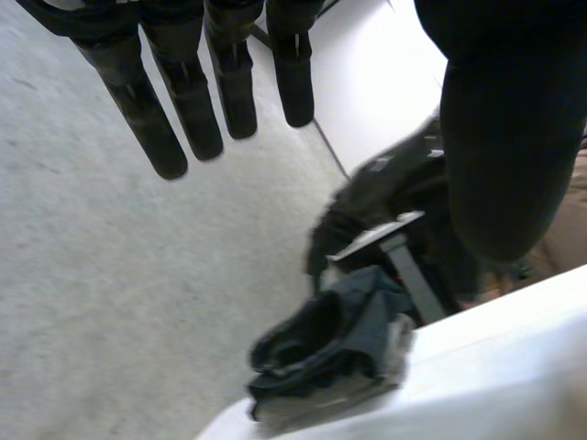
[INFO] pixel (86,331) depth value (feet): 2.0
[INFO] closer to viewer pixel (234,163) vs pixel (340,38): pixel (234,163)
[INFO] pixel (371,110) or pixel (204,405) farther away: pixel (371,110)
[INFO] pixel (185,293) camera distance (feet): 2.8
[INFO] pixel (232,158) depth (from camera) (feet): 4.5
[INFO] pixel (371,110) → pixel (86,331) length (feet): 7.6
